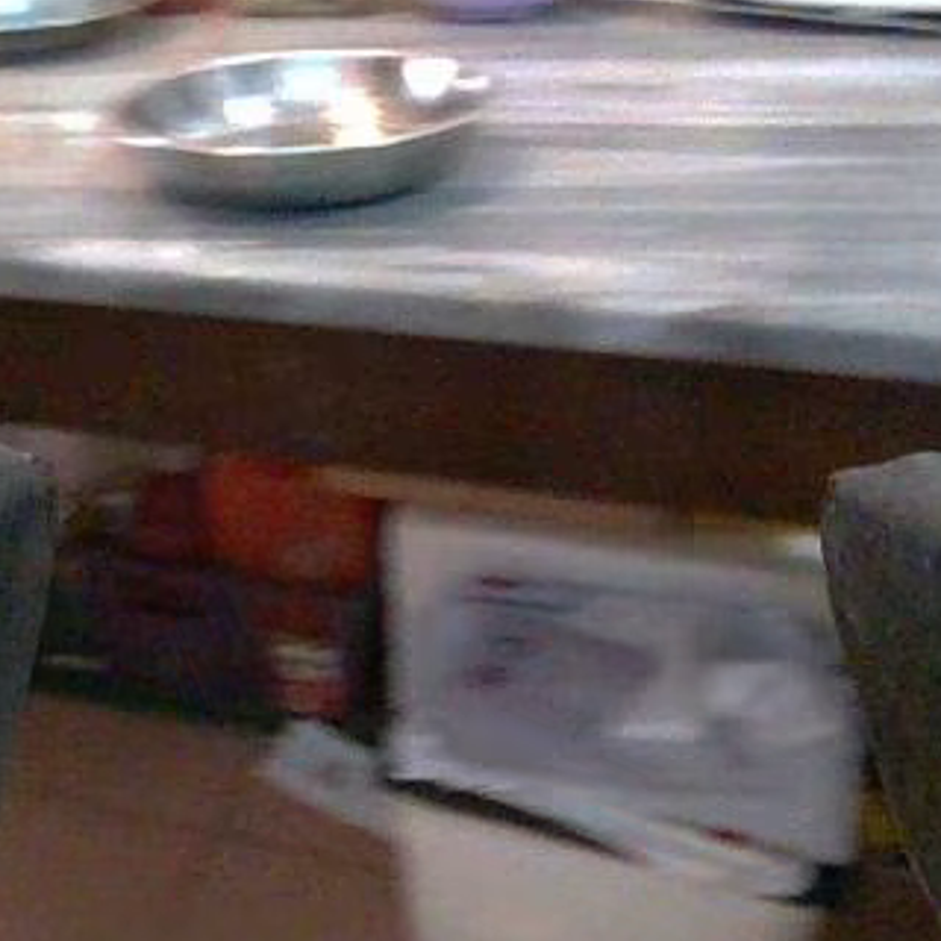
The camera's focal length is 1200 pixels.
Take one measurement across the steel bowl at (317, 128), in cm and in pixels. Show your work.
Real size ~ 13.6 cm
Opposite edges: (116, 139), (474, 121)
Apparent size = sqrt((474 - 116)**2 + (139 - 121)**2) = 358 px
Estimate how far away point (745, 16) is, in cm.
69.9
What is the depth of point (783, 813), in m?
0.755
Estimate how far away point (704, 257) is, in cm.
39.5
